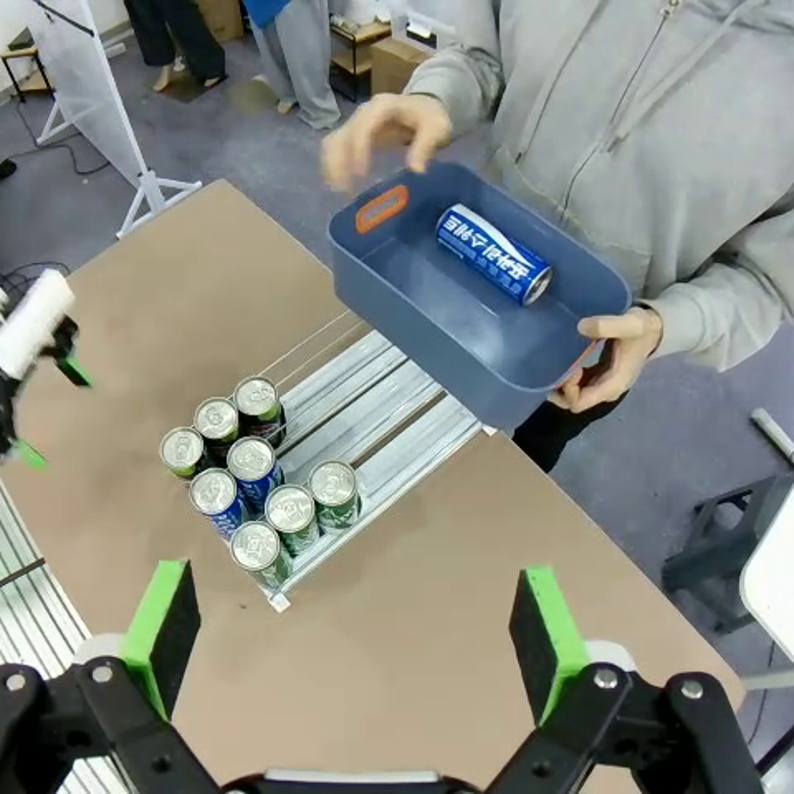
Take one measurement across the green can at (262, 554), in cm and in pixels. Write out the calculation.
Physical size ≈ 4.5 cm
Opposite edges: (248, 569), (278, 539)
Size in pixels = √((278 − 248)² + (569 − 539)²) = 42 px
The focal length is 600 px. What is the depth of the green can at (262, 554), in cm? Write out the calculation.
Depth = focal length × physical size ÷ size in pixels = 600 × 4.5 ÷ 42 = 64.3 cm
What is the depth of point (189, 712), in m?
0.649
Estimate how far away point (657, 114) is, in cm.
47.3
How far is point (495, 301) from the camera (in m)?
0.657
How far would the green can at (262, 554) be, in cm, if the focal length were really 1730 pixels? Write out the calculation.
Depth = focal length × physical size ÷ size in pixels = 1730 × 4.5 ÷ 42 = 185.4 cm
